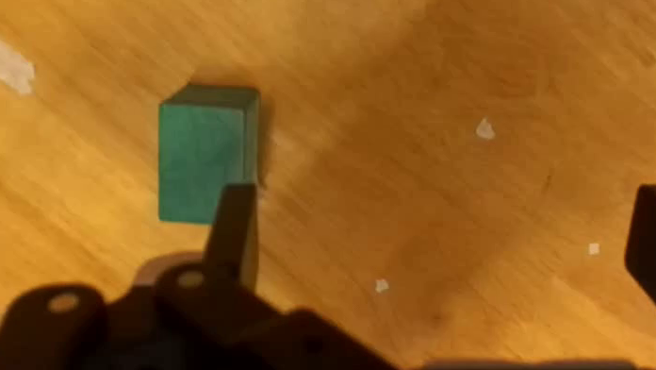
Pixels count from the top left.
* **pixel (556, 12) range from camera:** 23.8 cm.
* **measured depth of pixel (432, 220):** 26.3 cm.
* **pixel (401, 72) depth (from camera):** 24.7 cm.
* **pixel (392, 247) distance from viewpoint:** 26.7 cm.
